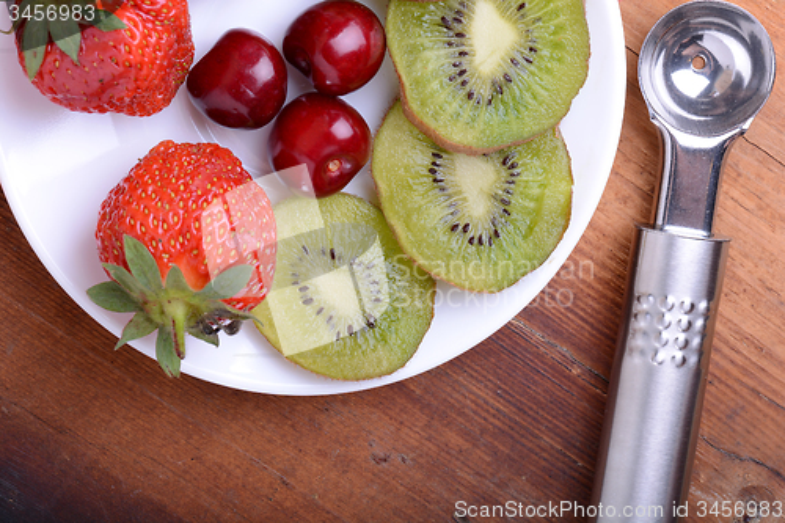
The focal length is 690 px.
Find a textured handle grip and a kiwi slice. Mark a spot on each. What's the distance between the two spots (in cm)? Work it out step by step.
Textured handle grip: pixel (658, 379), depth ≈ 17.4 cm
Kiwi slice: pixel (473, 203), depth ≈ 17.1 cm
Gap across the image ≈ 6.5 cm
Depth gap = 17.4 - 17.1 = 0.3 cm
Straight-line distance = √(gap across the image² + depth gap²) = √(6.5² + 0.3²) = 6.5 cm
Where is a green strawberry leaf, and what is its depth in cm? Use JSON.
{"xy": [35, 46], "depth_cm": 14.1}
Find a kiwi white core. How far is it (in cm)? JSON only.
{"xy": [476, 182], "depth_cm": 17.1}
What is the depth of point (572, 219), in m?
0.170
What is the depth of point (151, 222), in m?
0.144
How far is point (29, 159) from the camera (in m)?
0.161
